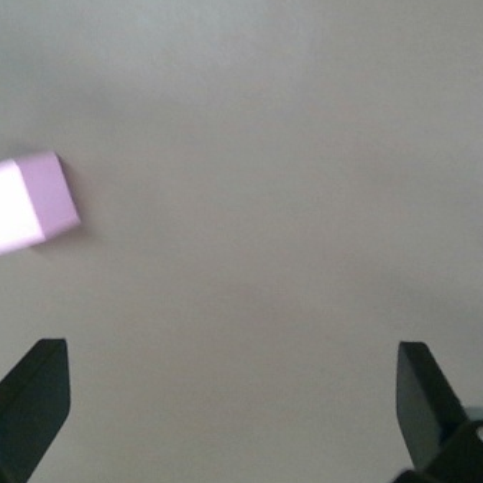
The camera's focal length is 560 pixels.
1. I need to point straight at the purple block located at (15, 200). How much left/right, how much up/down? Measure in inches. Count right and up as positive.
[-7.3, 0.4]
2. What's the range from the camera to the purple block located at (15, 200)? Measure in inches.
16.8
